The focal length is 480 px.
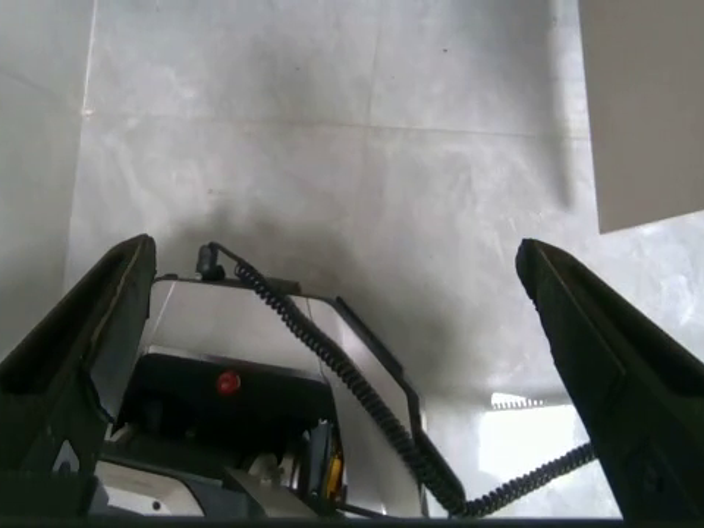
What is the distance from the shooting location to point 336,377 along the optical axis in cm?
55.8

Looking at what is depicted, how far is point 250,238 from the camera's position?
842 mm

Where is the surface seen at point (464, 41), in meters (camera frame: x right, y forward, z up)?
(0.177, 0.786, 0.355)

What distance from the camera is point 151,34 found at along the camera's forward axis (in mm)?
873

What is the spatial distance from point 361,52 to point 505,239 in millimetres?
391

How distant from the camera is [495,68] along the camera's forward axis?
78.0 cm

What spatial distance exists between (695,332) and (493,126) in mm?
415

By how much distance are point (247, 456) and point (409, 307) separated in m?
0.354

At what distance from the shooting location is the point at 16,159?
76.0 cm

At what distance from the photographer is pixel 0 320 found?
786 millimetres

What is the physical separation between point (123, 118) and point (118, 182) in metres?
0.125

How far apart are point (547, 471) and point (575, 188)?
42.9cm

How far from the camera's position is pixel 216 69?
0.856m

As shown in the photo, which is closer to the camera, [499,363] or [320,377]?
[320,377]

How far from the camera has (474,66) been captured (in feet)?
2.575

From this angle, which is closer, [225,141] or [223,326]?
[223,326]

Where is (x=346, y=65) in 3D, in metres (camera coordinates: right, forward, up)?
(-0.010, 0.818, 0.338)

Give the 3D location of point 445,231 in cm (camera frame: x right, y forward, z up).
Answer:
(14.7, 78.9, 5.3)

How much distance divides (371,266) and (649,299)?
1.334 ft

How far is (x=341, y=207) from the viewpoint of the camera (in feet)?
2.673
